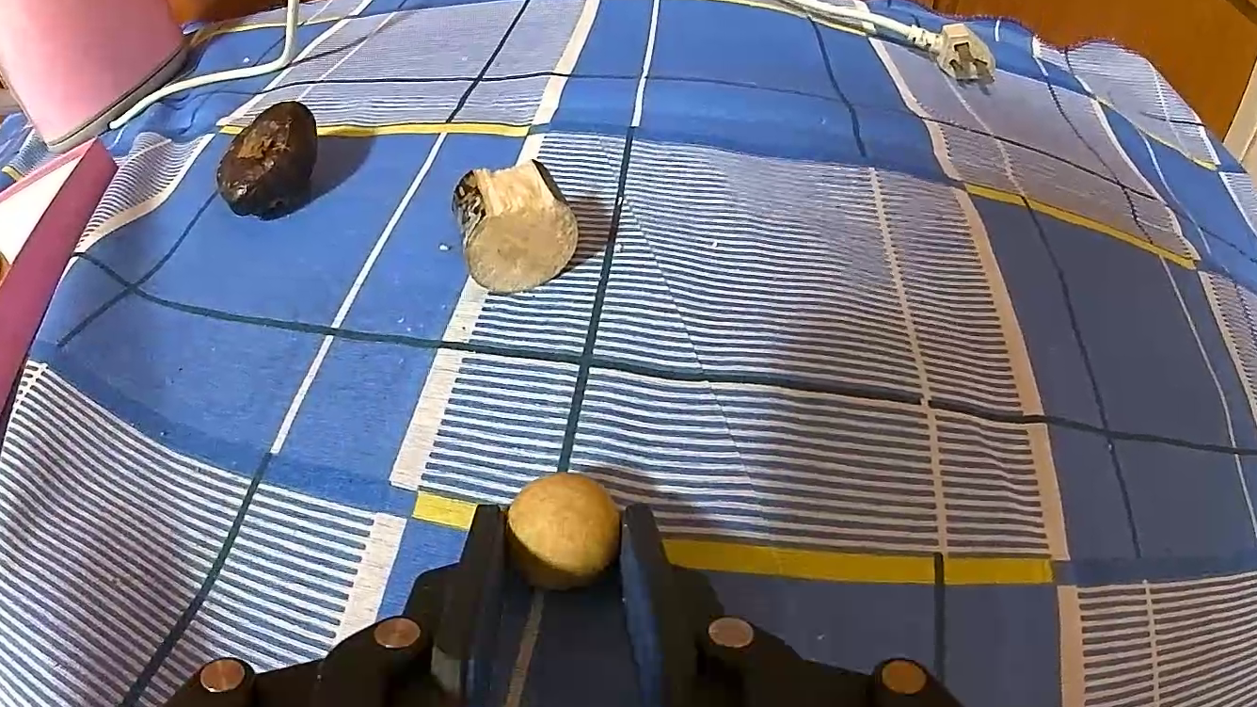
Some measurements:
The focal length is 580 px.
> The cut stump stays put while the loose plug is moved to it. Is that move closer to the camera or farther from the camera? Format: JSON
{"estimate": "closer"}
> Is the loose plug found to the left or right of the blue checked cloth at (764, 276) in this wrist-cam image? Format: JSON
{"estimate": "right"}
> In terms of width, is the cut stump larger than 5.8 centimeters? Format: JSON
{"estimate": false}
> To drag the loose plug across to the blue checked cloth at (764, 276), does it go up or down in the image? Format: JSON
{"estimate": "down"}
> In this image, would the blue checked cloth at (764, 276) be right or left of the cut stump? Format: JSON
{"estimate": "right"}
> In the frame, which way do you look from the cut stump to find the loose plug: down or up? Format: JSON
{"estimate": "up"}
